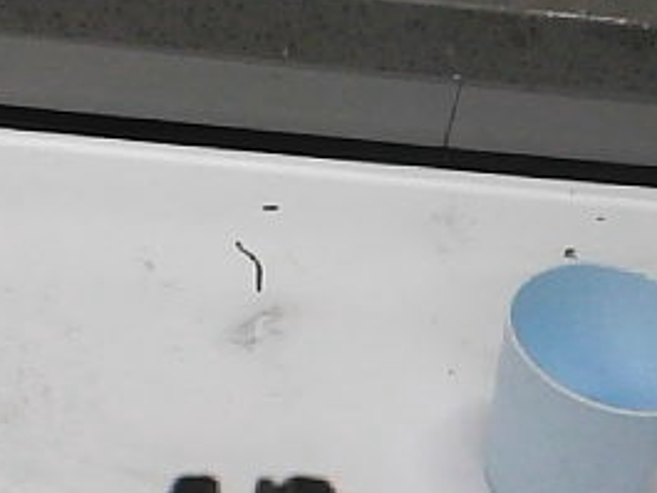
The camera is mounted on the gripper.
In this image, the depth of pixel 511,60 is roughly 59.3cm.
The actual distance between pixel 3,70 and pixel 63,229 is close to 9.6cm.
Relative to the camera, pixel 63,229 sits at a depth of 56.2cm.
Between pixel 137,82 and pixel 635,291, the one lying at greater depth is pixel 137,82.
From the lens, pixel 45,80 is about 60.4cm away.
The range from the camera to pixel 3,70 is 60.0cm.
